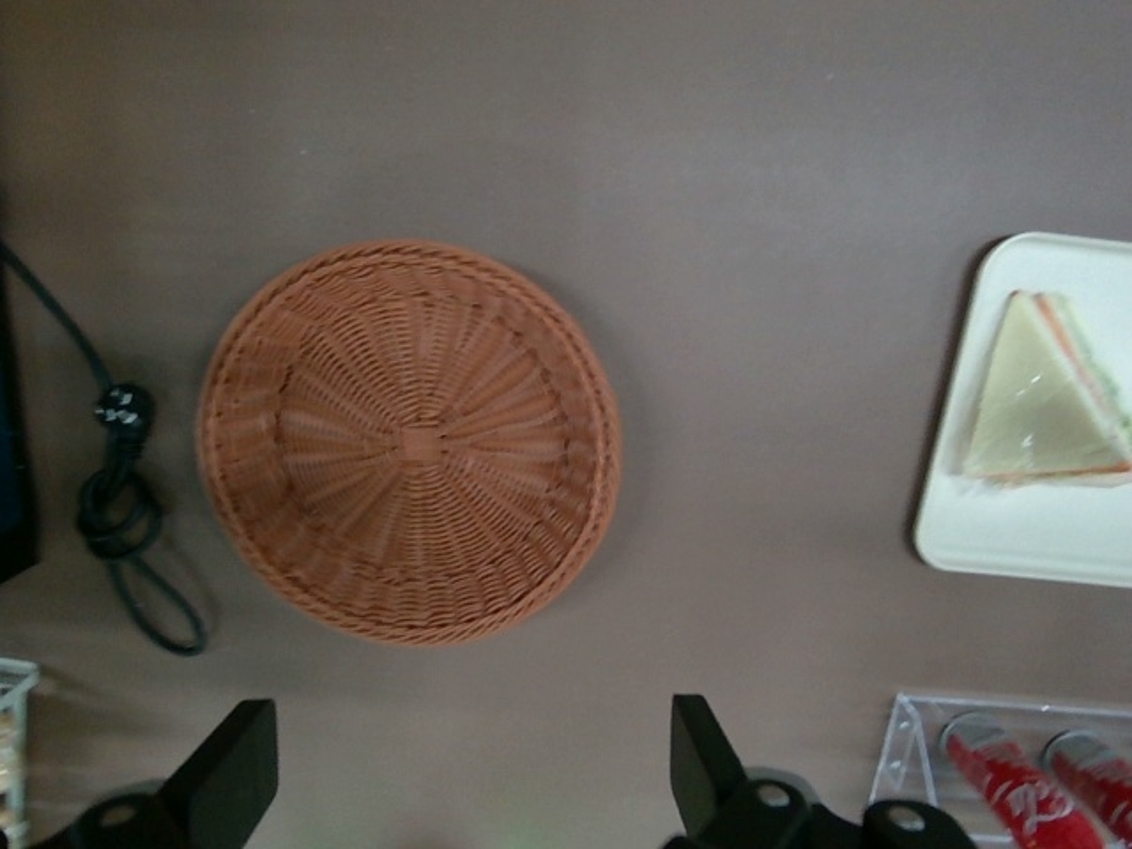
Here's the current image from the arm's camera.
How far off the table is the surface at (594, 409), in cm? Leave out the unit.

4.6

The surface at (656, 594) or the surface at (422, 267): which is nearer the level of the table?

surface at (656, 594)

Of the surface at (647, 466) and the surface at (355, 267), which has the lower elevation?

surface at (647, 466)

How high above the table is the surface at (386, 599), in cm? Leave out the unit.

3.3

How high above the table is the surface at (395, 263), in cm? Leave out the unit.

4.8

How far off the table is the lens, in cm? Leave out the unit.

51.8

